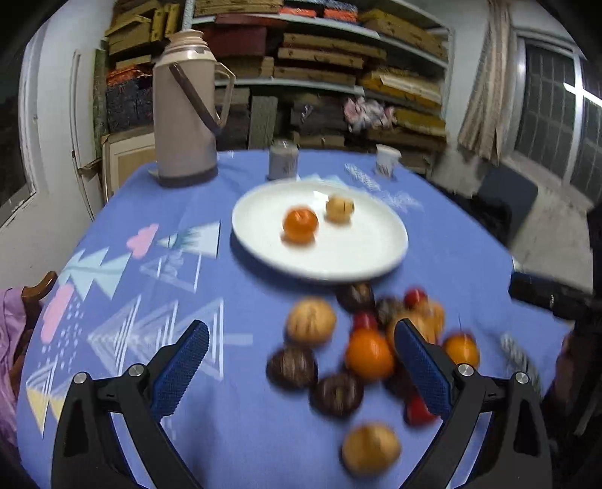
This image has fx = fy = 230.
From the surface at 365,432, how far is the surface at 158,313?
228 millimeters
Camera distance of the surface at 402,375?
154 millimeters
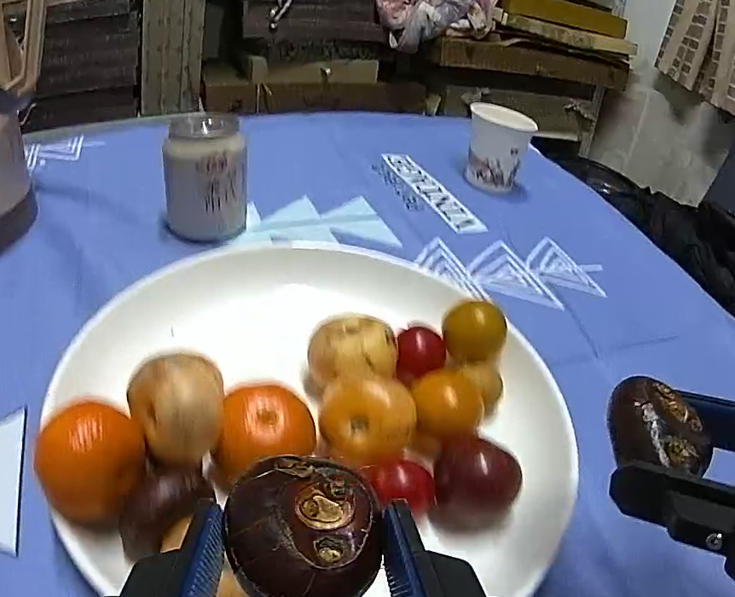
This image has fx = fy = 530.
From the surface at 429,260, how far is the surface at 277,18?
1100 millimeters
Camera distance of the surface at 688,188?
1452 millimeters
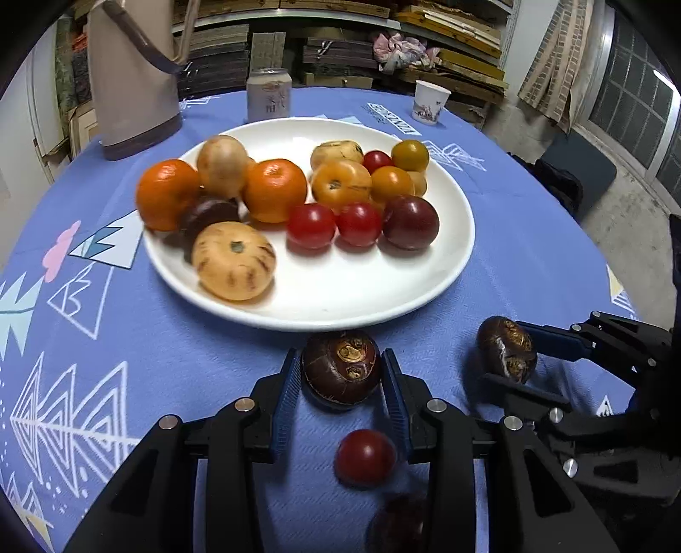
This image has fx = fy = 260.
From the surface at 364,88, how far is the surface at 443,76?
438 millimeters
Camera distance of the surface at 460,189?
200 millimeters
